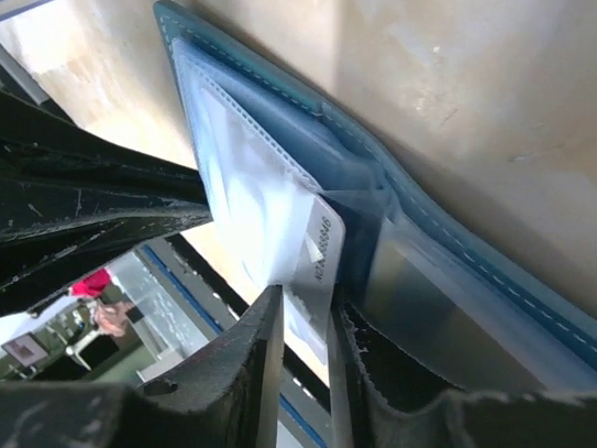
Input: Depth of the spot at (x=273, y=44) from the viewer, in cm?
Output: 10.6 cm.
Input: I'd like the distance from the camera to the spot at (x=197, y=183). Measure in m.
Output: Its depth is about 0.167 m.
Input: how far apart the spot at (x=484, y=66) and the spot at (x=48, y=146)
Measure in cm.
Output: approx 11.4 cm
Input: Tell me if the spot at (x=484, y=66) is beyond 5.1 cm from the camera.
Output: yes
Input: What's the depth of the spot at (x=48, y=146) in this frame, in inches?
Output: It's roughly 5.2 in from the lens.
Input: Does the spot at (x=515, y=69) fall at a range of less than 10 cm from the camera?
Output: yes
